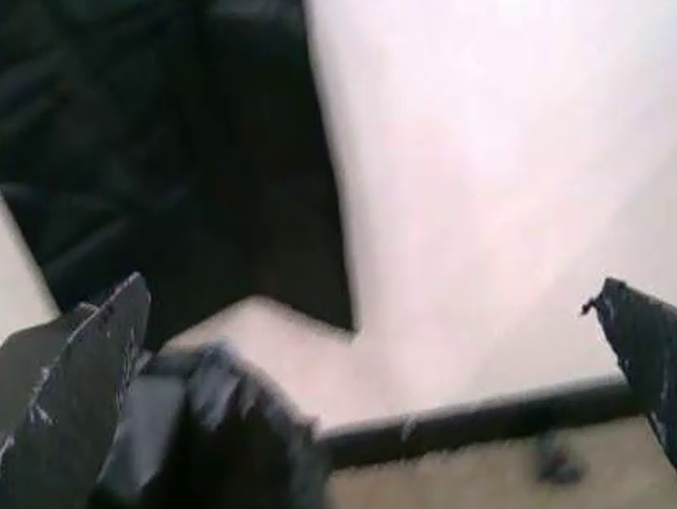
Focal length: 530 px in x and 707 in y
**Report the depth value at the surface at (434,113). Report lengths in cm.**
Roughly 46.7 centimeters.

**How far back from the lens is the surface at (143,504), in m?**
Maybe 0.403 meters.

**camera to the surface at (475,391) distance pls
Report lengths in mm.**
That's 605 millimeters.

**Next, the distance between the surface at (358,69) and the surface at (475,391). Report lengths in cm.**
Around 31.2 centimeters.

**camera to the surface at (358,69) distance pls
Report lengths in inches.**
17.7 inches or so.

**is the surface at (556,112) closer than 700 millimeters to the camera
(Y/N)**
Y

